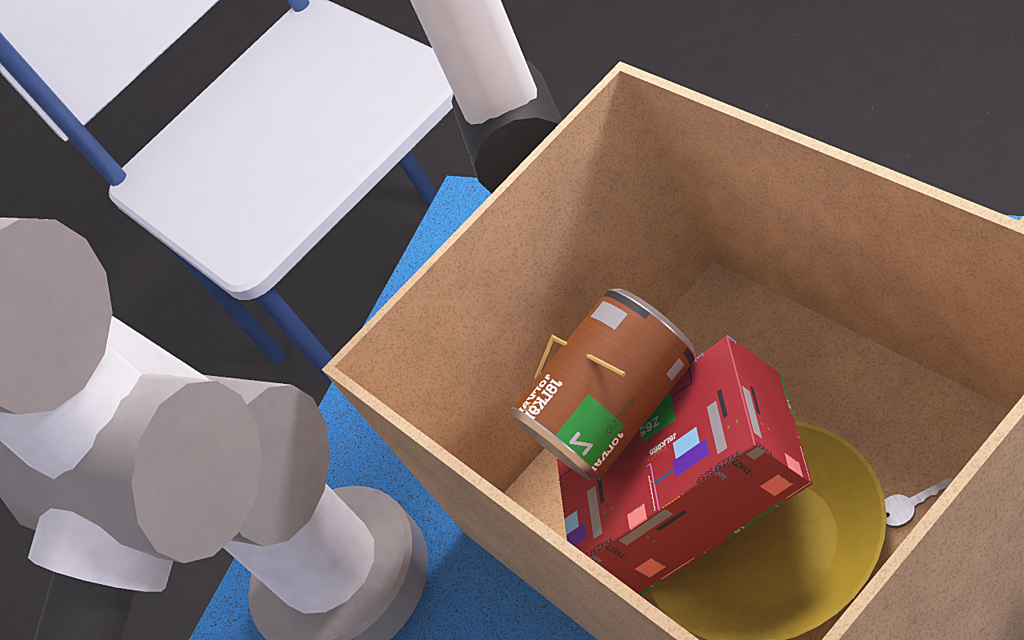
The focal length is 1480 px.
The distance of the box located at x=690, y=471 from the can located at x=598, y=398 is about 7.4 centimetres.
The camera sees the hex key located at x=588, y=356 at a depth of 95.1 centimetres.
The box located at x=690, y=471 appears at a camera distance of 93.3 centimetres.
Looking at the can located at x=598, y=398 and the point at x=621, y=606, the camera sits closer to the point at x=621, y=606.
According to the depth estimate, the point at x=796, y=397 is 107.5 centimetres from the camera.
